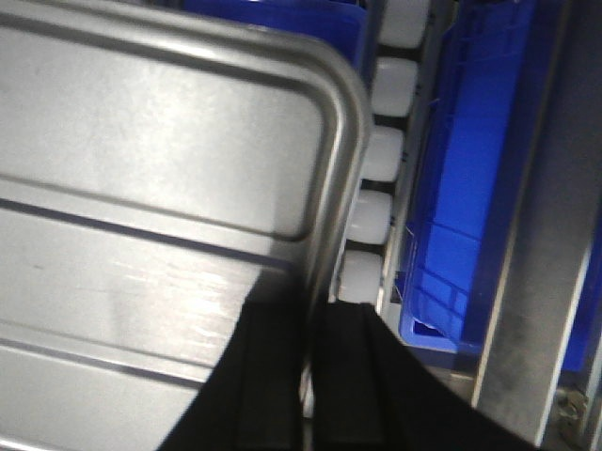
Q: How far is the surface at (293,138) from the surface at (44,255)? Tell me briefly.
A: The surface at (293,138) and the surface at (44,255) sit about 71 mm from each other.
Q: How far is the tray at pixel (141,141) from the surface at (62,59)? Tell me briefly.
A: The tray at pixel (141,141) and the surface at (62,59) sit about 24 mm from each other.
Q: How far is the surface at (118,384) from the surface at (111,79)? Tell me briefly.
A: The surface at (118,384) and the surface at (111,79) sit about 81 mm from each other.
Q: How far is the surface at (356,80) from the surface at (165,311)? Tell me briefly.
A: The surface at (356,80) and the surface at (165,311) sit about 74 mm from each other.
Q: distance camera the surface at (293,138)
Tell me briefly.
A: In camera coordinates, the surface at (293,138) has a depth of 105 mm.
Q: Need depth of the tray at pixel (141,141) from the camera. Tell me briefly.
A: The distance from the camera to the tray at pixel (141,141) is 108 mm.
